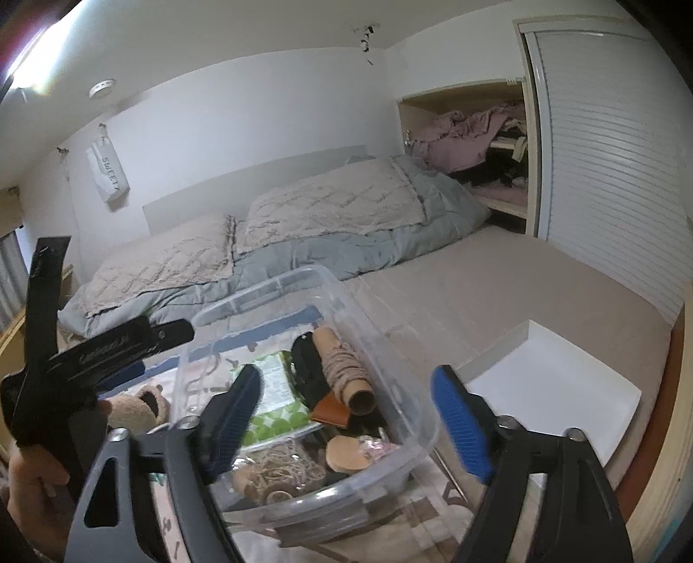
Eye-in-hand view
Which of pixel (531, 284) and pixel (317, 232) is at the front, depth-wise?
Pixel (531, 284)
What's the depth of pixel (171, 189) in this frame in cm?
Roughly 95.3 centimetres
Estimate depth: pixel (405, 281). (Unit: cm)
Roughly 78.3 centimetres
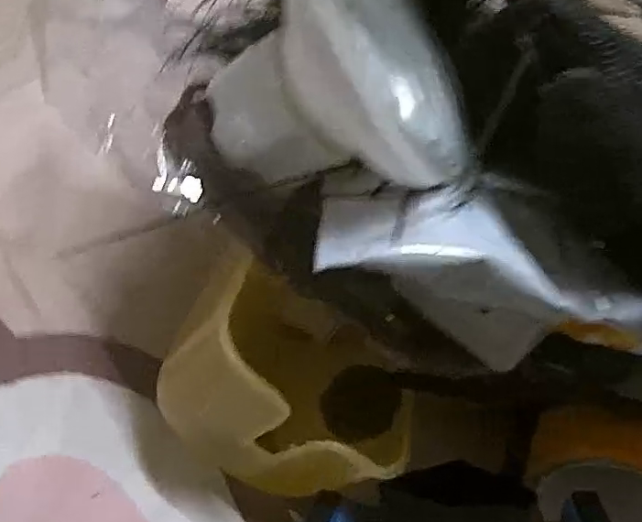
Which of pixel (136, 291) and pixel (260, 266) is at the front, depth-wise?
Pixel (260, 266)
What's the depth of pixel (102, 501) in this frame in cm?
Roughly 10.3 centimetres
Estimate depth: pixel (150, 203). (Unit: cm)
Roughly 16.1 centimetres
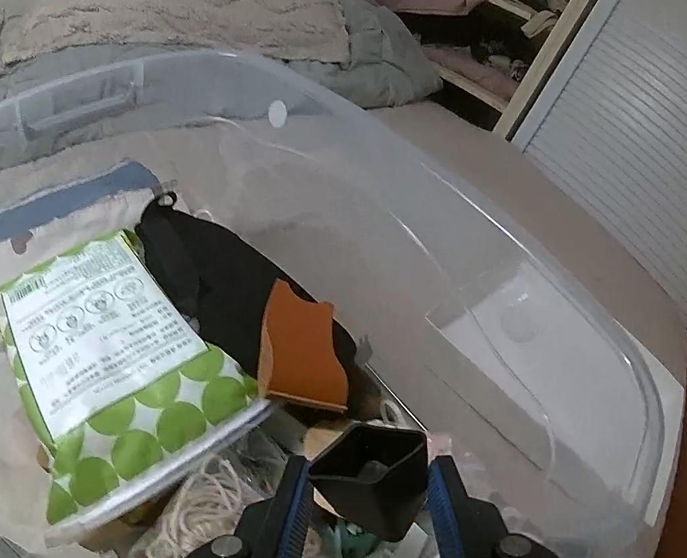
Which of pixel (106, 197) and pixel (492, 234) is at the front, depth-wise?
Pixel (492, 234)
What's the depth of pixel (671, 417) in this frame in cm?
Roughly 38.0 centimetres
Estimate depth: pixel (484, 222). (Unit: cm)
Roughly 18.4 centimetres
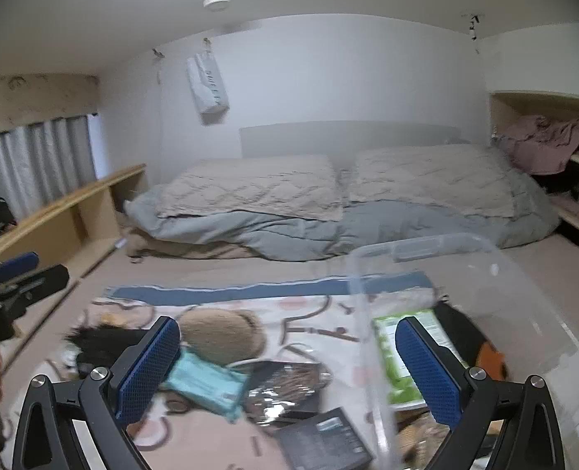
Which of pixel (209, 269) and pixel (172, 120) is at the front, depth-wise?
Pixel (209, 269)
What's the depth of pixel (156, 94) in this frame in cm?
Roughly 104.4 centimetres
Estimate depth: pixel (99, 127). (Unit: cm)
Roughly 109.5 centimetres
